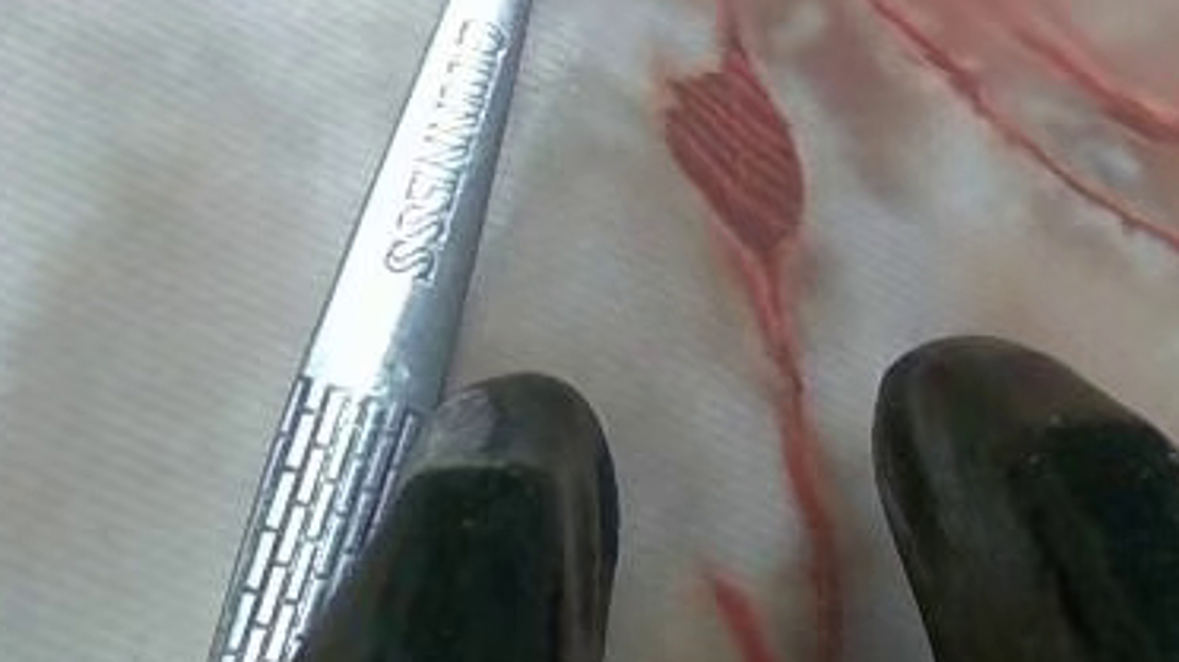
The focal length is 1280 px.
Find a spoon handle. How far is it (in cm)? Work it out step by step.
Pixel: (432, 194)
Edges: (324, 309), (448, 356)
Apparent span = √((448 − 324)² + (356 − 309)²) = 133 px
Physical span ≈ 1.1 cm
Distance = focal length × physical span / apparent span = 1280 × 1.1 / 133 = 10.6 cm
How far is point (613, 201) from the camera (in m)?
0.121
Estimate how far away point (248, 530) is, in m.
0.102
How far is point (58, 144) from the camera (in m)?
0.110
